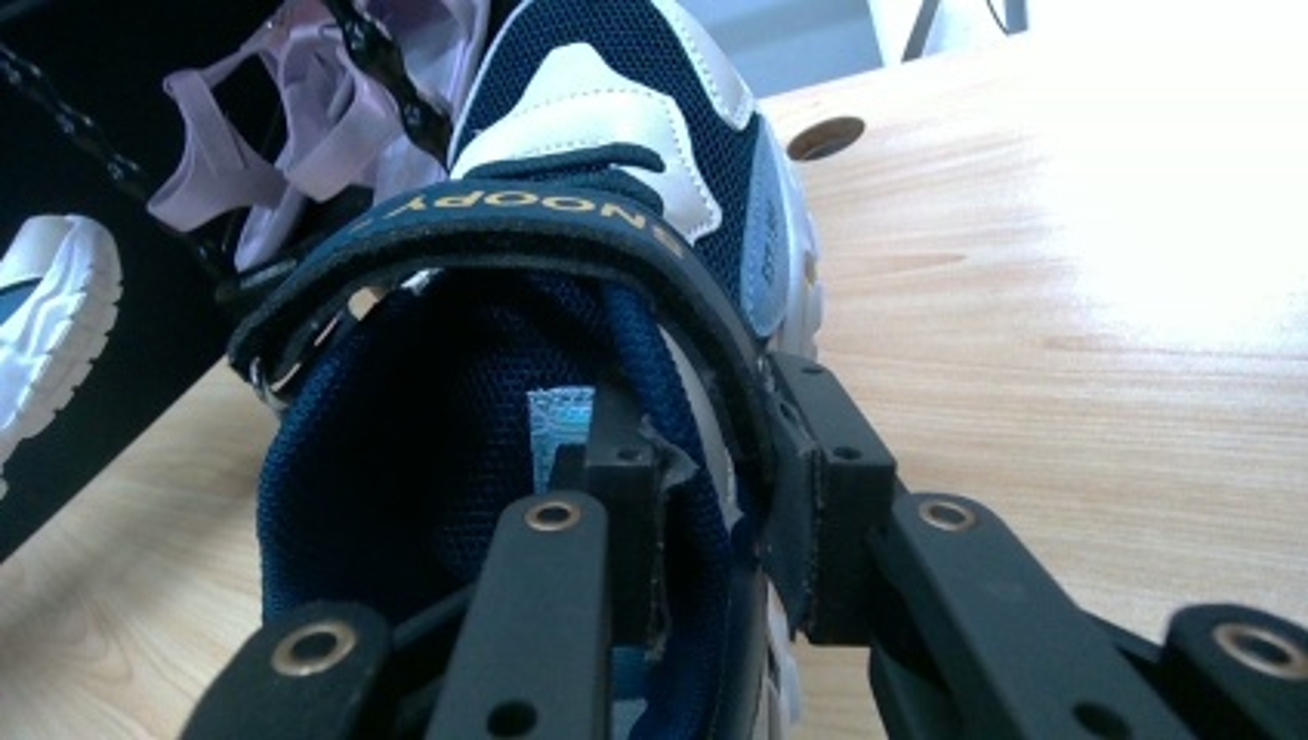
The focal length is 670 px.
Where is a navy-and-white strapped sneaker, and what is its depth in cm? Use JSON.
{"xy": [606, 251], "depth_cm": 8.5}
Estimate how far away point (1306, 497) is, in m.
0.170
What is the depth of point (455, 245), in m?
0.084
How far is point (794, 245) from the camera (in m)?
0.160
